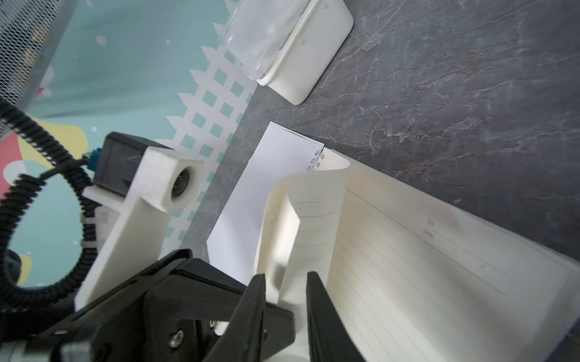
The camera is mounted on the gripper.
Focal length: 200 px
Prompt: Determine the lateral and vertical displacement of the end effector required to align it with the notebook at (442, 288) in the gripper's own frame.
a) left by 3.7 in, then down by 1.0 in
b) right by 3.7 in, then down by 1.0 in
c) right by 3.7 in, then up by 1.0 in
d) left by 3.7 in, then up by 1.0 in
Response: b

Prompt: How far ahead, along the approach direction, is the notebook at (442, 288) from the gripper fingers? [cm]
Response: 2.0 cm

